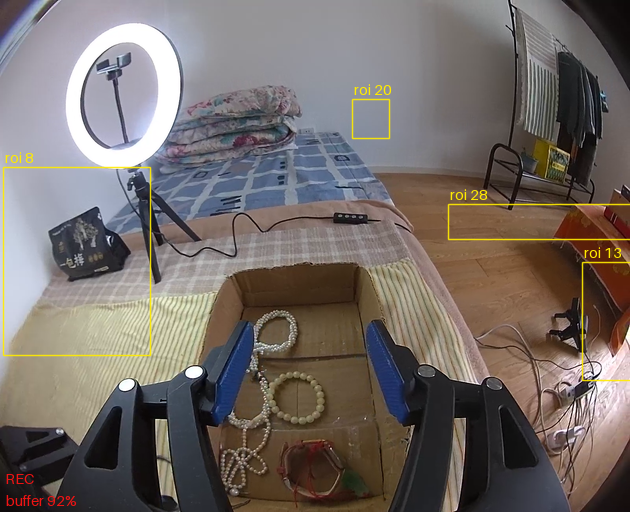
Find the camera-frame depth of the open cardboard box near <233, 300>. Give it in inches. Around 11.1 inches.
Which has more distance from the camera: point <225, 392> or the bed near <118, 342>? Farther: the bed near <118, 342>
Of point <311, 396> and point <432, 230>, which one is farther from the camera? I'd go with point <432, 230>.
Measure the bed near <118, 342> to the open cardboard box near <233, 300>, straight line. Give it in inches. They're about 8.3 inches apart.
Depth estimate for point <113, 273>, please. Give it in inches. Roughly 15.8 inches.
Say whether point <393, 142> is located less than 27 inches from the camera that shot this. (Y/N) N
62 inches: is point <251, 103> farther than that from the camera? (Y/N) N
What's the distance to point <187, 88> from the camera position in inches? About 42.3 inches from the camera.
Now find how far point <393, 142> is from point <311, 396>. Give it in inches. Best guess: 63.1 inches.
